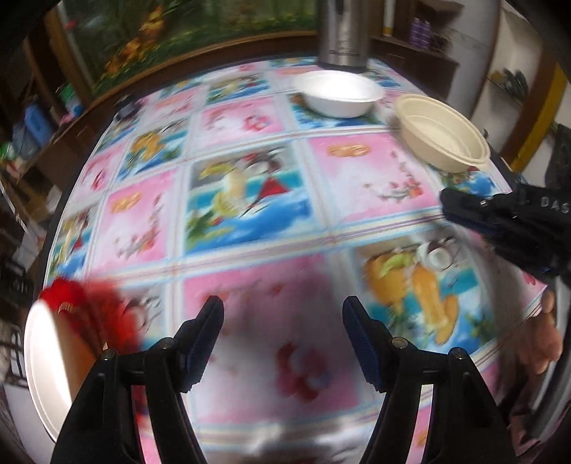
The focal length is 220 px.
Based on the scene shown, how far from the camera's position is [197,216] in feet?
0.679

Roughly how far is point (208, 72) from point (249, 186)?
466 millimetres

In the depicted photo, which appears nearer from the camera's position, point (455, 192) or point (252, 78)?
point (455, 192)

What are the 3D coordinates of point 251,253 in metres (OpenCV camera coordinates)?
(-0.026, 0.010, 0.184)

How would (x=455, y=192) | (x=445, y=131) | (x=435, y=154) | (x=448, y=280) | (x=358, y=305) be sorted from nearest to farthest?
(x=358, y=305) → (x=455, y=192) → (x=448, y=280) → (x=435, y=154) → (x=445, y=131)

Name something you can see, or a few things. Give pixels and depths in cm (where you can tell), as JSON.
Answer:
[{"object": "brushed-metal cylindrical flask", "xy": [343, 32]}, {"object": "red-rimmed white plate", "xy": [53, 361]}, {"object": "table", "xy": [249, 199], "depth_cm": 21.0}, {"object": "cream ribbed plastic-looking bowl", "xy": [443, 131], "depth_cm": 23.9}, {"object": "matt white foam-looking round bowl", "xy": [337, 93], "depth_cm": 28.8}]

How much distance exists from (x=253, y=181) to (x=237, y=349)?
0.525ft

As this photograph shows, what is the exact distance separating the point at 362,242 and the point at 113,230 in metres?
0.279

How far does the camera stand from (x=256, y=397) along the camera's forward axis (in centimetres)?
12.8

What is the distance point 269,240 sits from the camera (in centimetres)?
18.8

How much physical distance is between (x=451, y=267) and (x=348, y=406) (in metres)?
0.148

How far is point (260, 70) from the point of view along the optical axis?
1.292 feet

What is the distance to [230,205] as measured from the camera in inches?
8.24

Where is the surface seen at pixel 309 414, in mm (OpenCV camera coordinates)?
(18, 121, 118)

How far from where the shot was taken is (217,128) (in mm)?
280

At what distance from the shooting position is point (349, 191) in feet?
0.675

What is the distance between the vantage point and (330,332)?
0.148 meters

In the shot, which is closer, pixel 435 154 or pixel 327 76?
pixel 435 154
